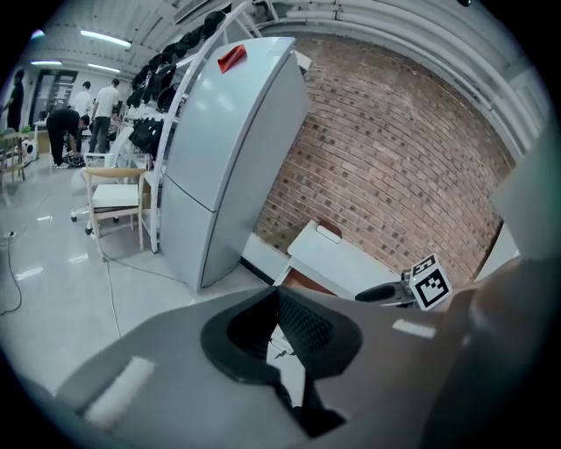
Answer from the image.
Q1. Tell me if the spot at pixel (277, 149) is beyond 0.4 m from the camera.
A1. Yes

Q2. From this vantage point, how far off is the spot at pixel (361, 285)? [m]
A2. 0.474 m

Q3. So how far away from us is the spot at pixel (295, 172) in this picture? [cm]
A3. 98.0 cm

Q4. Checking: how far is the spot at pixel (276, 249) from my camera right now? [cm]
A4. 117.2 cm

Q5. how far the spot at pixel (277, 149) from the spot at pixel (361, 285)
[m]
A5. 0.847 m

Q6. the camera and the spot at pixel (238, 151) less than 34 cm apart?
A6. No

